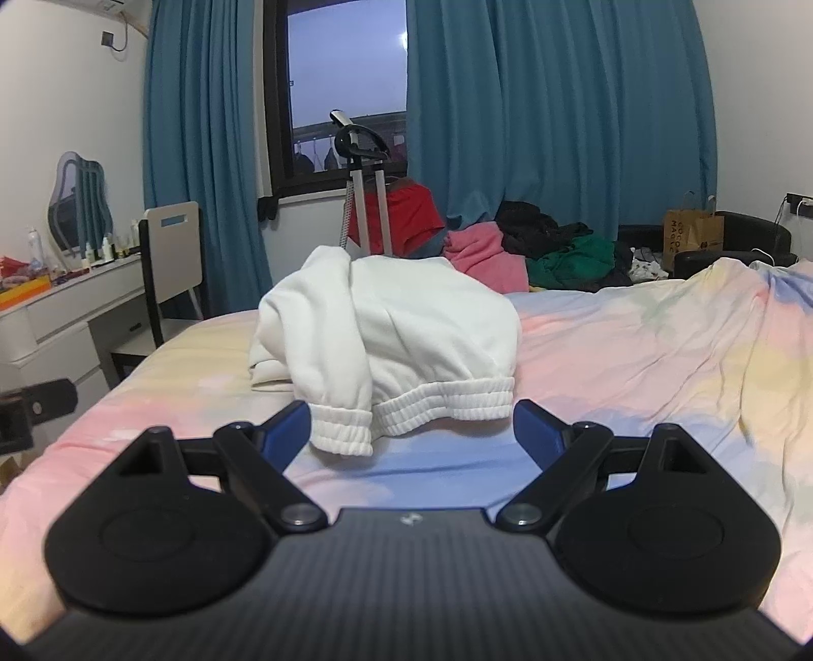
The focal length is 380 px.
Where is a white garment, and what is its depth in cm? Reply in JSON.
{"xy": [385, 345], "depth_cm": 33.6}
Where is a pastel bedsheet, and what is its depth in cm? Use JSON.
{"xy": [710, 354], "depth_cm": 42.4}
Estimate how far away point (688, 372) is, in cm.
39.1
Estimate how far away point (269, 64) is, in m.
1.688
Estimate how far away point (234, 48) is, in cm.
148.6
